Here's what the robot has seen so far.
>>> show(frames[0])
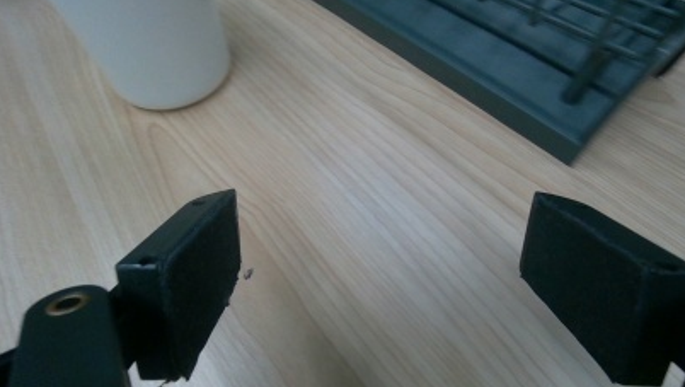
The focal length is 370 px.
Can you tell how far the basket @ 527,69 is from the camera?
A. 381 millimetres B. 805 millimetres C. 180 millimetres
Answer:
C
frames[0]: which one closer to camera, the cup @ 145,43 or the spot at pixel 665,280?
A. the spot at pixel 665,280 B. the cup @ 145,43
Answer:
A
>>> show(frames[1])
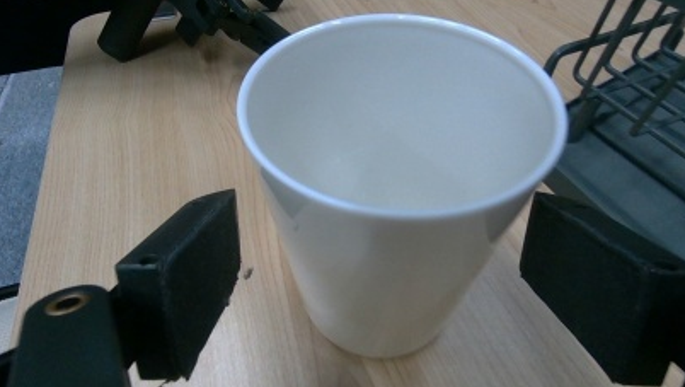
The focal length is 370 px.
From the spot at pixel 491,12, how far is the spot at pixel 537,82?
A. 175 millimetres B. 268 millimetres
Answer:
B
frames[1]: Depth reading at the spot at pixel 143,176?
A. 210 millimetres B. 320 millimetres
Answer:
A
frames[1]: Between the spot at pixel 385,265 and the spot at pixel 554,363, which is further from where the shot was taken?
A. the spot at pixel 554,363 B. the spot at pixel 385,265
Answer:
A
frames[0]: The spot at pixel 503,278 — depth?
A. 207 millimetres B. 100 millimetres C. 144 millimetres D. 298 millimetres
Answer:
C
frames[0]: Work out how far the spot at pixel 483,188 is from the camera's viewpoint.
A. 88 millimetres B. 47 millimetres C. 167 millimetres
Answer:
C
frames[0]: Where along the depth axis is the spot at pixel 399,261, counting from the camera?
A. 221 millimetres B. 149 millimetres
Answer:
B
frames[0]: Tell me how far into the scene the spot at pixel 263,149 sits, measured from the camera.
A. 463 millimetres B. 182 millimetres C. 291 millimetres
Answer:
B
